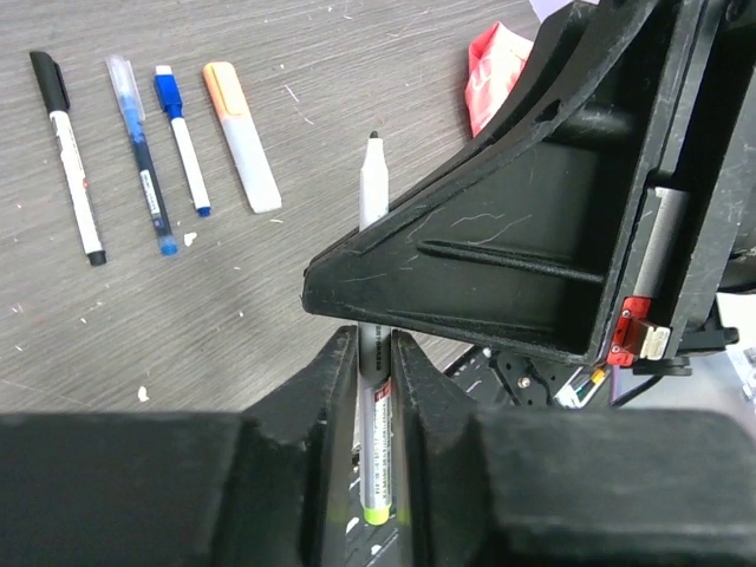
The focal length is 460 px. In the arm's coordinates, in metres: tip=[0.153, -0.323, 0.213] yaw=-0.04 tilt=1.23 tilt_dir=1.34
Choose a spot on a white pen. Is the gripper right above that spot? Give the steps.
White pen: at (167, 85)
Going straight down, the gripper lands at: (371, 338)
Error right in the image ≈ -0.071 m
Error up in the image ≈ 0.200 m
Image right, in the arm's axes = (cos(yaw), sin(yaw)) = (cos(-0.04), sin(-0.04)) = (0.999, -0.040)
Image up, in the arm's axes = (-sin(yaw), cos(yaw)) = (0.040, 0.999)
Move = error right × image right + error up × image up = -0.071 × (0.999, -0.040) + 0.200 × (0.040, 0.999) = (-0.063, 0.203) m
Goal = tip + move = (0.153, -0.323) + (-0.063, 0.203) = (0.090, -0.120) m
Distance to move = √((-0.063)² + 0.203²) = 0.213 m
Lined up (within 0.02 m)? 0.213 ≥ 0.02, so no
